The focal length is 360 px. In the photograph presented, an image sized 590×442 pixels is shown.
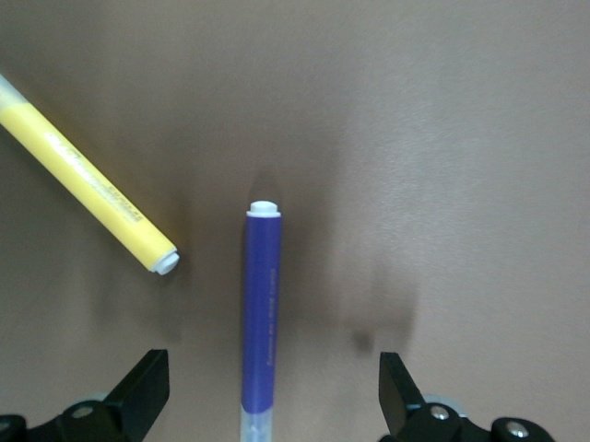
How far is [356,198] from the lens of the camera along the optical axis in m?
0.159

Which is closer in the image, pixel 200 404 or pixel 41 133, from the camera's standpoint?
pixel 41 133

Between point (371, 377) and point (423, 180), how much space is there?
0.095 metres

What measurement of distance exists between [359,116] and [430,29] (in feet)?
0.151

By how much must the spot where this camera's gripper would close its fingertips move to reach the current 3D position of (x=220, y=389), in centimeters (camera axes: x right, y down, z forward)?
(-2.8, 1.9, 1.1)

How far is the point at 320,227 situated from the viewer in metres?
0.162

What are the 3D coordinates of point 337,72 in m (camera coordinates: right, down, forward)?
(0.017, -0.066, 0.153)

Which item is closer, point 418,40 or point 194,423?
point 418,40

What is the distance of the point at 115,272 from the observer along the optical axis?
17.1 cm

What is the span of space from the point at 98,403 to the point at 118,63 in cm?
13.8

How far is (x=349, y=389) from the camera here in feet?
0.558

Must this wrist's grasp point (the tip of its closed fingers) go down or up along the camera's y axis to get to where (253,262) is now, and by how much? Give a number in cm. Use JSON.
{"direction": "up", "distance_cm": 4.6}

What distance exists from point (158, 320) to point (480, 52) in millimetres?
189

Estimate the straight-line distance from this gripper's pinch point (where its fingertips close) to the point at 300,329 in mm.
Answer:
18

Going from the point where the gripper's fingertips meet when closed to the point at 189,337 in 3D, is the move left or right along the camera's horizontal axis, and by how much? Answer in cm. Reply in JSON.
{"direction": "left", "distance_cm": 4.2}

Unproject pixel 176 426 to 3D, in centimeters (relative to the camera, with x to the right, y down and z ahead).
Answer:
(-6.1, 10.2, 17.9)

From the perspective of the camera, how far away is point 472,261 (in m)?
0.159

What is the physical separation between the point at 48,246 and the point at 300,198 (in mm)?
124

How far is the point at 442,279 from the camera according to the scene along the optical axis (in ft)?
0.528

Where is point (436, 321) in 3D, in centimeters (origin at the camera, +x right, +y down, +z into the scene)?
(6.4, 4.5, 16.3)

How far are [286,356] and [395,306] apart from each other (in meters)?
0.057

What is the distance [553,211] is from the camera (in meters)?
0.154

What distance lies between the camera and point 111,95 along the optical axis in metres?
0.160

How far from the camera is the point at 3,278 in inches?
6.88
